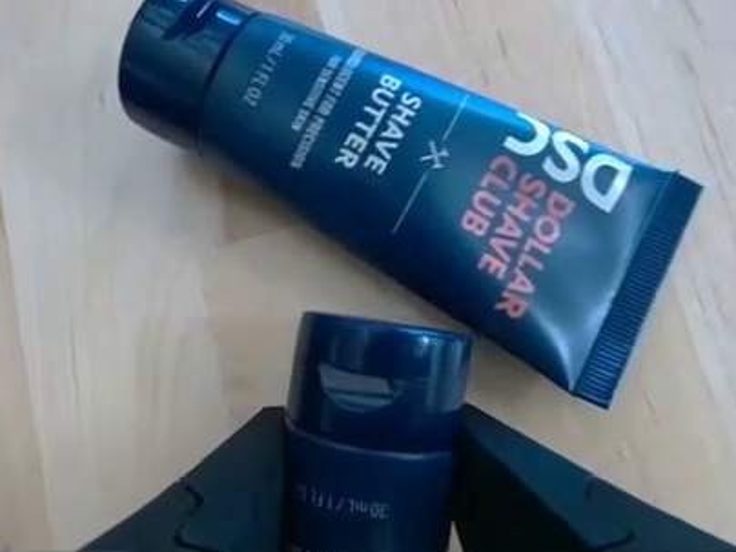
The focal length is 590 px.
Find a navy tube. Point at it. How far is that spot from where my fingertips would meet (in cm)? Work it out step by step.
Where the fingertips would meet: at (374, 425), depth ≈ 10.9 cm
Navy tube: at (511, 217), depth ≈ 9.6 cm
Ahead = object depth − fingertip depth = 9.6 − 10.9 = -1.3 cm
Right of the fingertips ≈ 2.1 cm
Down from the fingertips ≈ -3.6 cm
Straight-line distance = √(ahead² + right² + down²) = √((-1.3)² + 2.1² + (-3.6)²) = 4.4 cm
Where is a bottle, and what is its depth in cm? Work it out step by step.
Position in the image: (381, 370)
Edge pixels: (286, 480), (449, 497)
Size in the image = √((449 − 286)² + (497 − 480)²) = 164 px
Real size ≈ 2.5 cm
Depth = focal length × real size ÷ size in the image = 590 × 2.5 ÷ 164 = 9.0 cm
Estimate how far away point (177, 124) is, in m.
0.104
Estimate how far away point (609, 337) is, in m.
0.095
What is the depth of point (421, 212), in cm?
9.5
